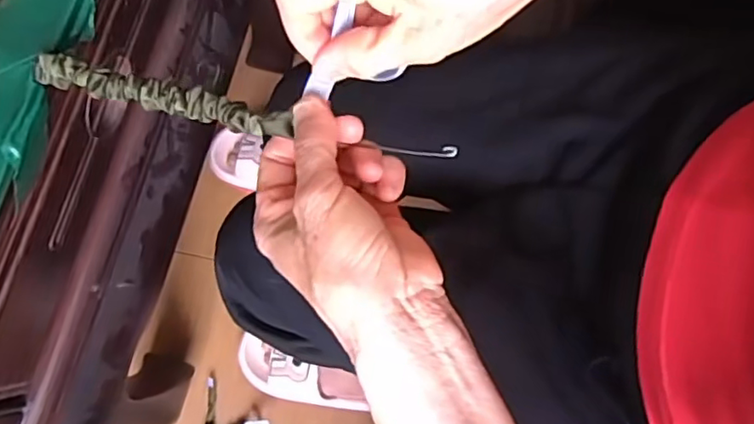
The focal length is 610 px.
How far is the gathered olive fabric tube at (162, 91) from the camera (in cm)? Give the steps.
Edge pixels: (35, 65), (292, 129)
Real span ≈ 14.3 cm
Span in pixels = sqrt((292 - 35)^2 + (129 - 65)^2) = 265 px
Depth = focal length * real span / span in pixels = 610 * 14.3 / 265 = 32.9 cm
